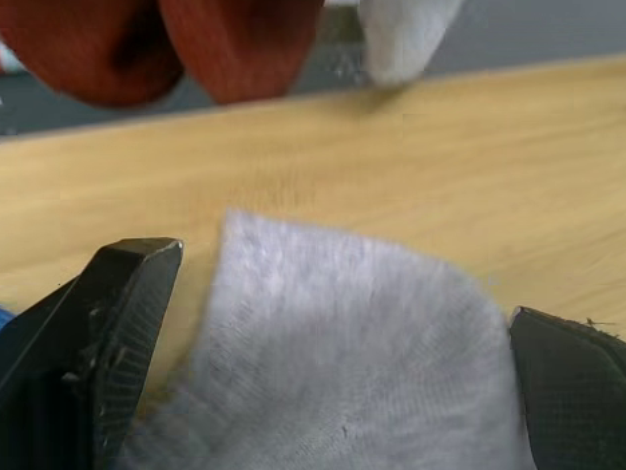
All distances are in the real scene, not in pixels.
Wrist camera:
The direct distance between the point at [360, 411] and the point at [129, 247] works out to 5 cm.
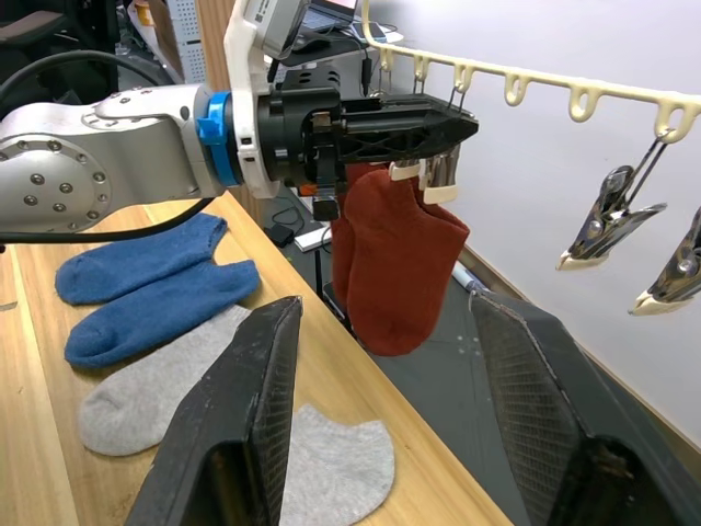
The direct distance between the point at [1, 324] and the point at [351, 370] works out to 37 cm.
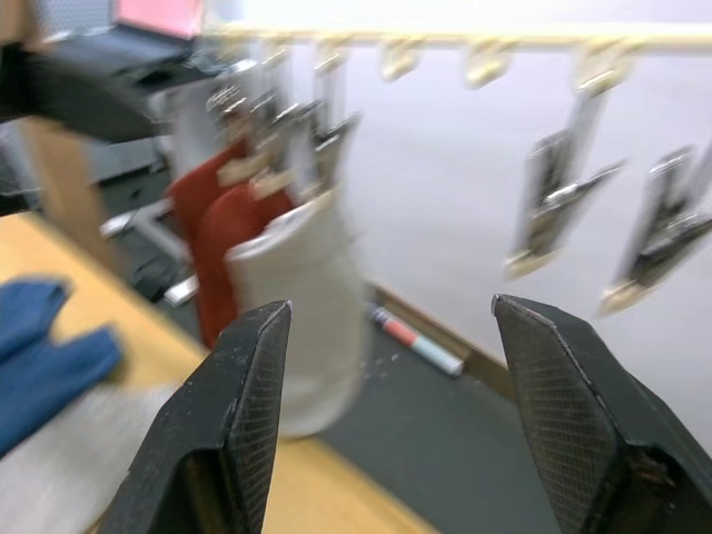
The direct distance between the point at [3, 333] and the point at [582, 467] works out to 47 cm.
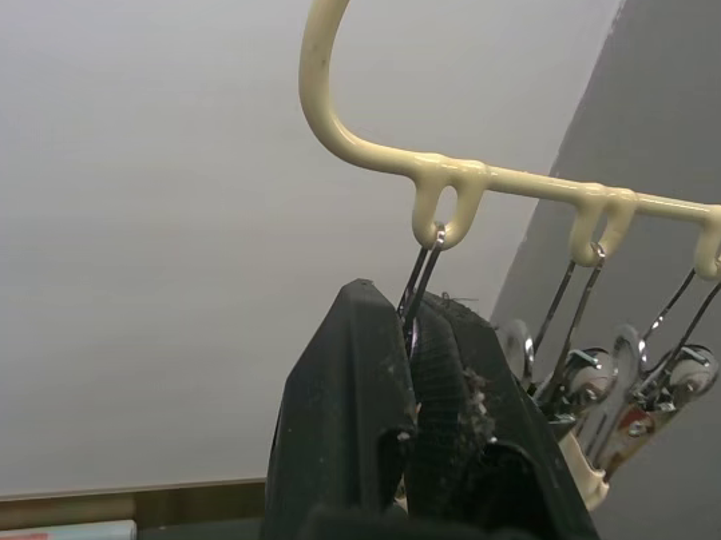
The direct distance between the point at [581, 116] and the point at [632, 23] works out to 15 cm.
